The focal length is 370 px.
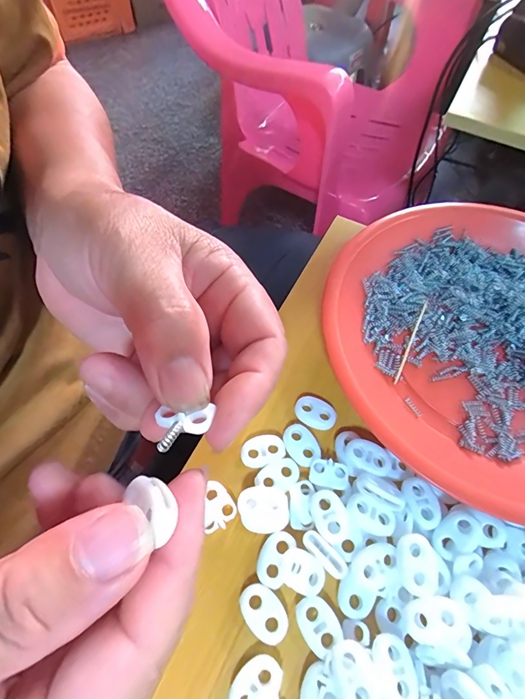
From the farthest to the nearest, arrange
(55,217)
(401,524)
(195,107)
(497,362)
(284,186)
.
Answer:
(195,107) → (284,186) → (497,362) → (401,524) → (55,217)

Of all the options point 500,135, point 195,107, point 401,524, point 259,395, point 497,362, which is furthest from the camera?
point 195,107

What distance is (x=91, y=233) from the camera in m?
0.122

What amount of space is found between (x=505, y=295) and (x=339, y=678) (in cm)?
21.4

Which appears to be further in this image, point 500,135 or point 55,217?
point 500,135

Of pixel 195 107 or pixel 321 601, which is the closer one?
pixel 321 601

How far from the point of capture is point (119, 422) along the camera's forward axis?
13.9 centimetres

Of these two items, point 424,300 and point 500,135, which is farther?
point 500,135

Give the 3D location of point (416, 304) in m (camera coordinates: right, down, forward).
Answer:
(0.094, -0.027, 0.224)

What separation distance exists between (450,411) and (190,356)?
5.97 inches

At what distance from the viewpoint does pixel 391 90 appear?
790mm

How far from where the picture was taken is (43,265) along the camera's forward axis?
0.150m

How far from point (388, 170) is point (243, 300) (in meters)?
0.827

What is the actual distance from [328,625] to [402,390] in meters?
0.117

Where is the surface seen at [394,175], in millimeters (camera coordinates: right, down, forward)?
(284, -374, 787)

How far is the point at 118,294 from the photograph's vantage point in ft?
0.375

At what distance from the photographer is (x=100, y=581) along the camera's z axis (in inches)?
3.24

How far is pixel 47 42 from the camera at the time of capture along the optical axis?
0.222m

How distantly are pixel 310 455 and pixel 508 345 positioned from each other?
13.7 centimetres

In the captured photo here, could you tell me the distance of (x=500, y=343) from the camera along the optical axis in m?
0.215

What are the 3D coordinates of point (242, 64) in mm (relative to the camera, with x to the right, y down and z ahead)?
(-29, -417, 536)

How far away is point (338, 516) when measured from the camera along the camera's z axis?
0.162 metres

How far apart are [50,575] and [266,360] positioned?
7.9 centimetres
